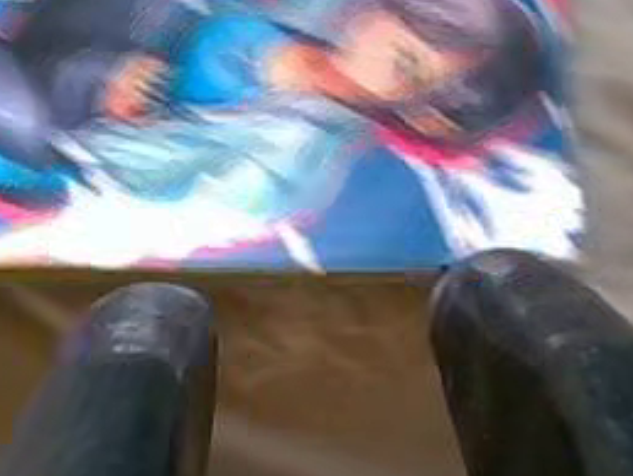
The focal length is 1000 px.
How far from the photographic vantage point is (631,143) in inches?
9.90

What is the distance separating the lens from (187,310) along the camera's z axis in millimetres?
86

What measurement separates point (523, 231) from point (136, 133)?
9.9 cm

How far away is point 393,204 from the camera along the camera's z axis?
24.1 centimetres

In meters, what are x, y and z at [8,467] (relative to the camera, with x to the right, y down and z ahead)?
(-0.020, 0.015, 0.063)

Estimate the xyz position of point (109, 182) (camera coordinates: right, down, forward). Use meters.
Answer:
(-0.052, -0.013, 0.245)

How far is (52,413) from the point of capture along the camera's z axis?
68mm

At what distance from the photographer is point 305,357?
24.7 cm

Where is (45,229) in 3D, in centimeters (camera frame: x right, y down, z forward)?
(-6.7, -0.2, 24.0)

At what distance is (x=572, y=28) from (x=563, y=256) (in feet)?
0.202

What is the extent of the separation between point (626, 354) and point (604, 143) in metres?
0.190

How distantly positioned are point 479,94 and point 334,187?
1.74 inches

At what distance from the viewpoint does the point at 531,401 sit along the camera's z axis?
7.3 centimetres

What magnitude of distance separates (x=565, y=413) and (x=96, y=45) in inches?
8.42

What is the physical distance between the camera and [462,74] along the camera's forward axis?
252 mm

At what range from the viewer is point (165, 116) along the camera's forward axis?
251 millimetres

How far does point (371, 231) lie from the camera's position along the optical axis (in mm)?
239

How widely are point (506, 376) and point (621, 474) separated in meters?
0.019
